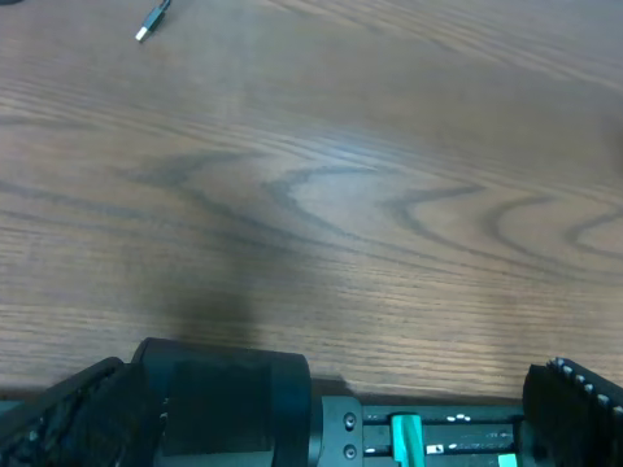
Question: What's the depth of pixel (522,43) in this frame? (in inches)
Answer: Approximately 20.5 inches.

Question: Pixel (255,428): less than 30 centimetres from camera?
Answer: Yes.

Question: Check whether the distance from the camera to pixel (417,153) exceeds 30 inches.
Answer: No.

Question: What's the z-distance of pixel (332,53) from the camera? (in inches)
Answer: The depth is 17.4 inches.

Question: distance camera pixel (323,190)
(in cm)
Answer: Somewhere near 37.9 centimetres.

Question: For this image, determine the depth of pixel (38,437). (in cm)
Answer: Somewhere near 7.0 centimetres.

